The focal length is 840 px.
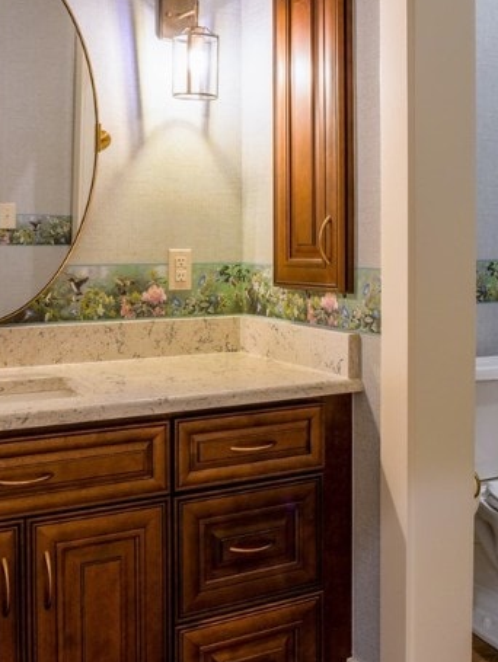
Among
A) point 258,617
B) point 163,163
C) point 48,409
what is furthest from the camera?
point 163,163

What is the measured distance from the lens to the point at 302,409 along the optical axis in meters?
2.05

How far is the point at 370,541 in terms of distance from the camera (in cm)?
211

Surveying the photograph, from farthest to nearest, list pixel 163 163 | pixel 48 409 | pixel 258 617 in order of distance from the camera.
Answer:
1. pixel 163 163
2. pixel 258 617
3. pixel 48 409

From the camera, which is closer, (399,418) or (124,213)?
(399,418)

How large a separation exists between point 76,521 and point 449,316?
94 centimetres

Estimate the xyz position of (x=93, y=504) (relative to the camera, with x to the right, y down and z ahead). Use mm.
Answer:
(-329, 364, 1826)

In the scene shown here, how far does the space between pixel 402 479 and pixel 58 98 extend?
4.37 ft

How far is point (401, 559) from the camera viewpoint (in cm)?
197

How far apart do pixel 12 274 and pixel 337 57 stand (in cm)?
102

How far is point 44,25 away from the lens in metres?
2.21

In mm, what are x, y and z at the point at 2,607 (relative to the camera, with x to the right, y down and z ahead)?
(-498, 553, 1757)

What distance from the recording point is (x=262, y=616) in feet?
6.76

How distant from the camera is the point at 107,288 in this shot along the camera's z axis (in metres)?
2.37

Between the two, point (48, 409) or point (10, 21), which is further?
point (10, 21)

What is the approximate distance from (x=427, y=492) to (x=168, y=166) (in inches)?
45.9

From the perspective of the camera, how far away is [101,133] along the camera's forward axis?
231cm

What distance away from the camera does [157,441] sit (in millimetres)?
1878

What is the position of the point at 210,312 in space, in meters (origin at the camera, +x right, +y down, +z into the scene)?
(-0.12, -0.06, 2.54)

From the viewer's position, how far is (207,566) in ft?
6.50

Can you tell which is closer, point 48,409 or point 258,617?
point 48,409

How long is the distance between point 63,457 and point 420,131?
1046 millimetres

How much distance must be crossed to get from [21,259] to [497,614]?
5.89 ft
